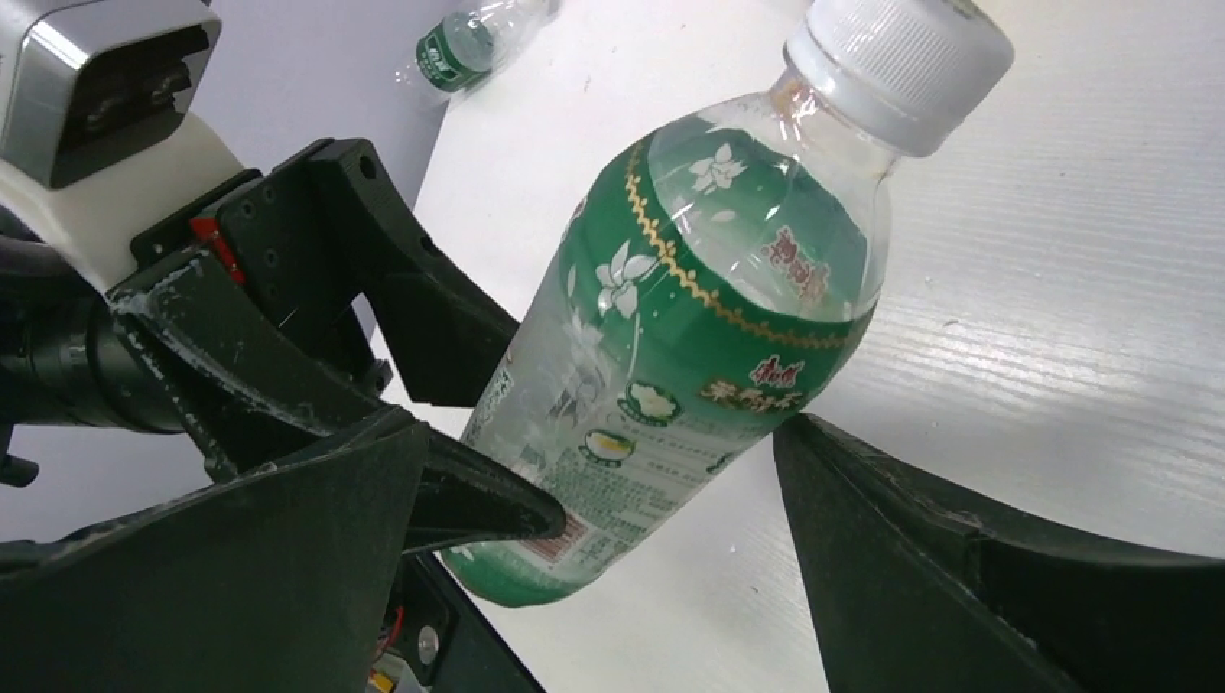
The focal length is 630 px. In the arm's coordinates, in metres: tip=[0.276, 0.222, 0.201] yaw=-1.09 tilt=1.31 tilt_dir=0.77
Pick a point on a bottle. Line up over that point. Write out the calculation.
Bottle: pixel (695, 324)
Where the gripper would land: (597, 419)
Error right in the image ≈ 0.044 m
Error up in the image ≈ 0.009 m
Image right, in the arm's axes = (cos(yaw), sin(yaw)) = (cos(-1.09), sin(-1.09)) = (0.462, -0.887)
Image up, in the arm's axes = (-sin(yaw), cos(yaw)) = (0.887, 0.462)
Move = error right × image right + error up × image up = 0.044 × (0.462, -0.887) + 0.009 × (0.887, 0.462) = (0.028, -0.035) m
Goal = tip + move = (0.276, 0.222) + (0.028, -0.035) = (0.304, 0.187) m
Length of the move = √(0.028² + (-0.035)²) = 0.045 m
Lined up to begin with (within 0.02 m)? 0.045 ≥ 0.02, so no
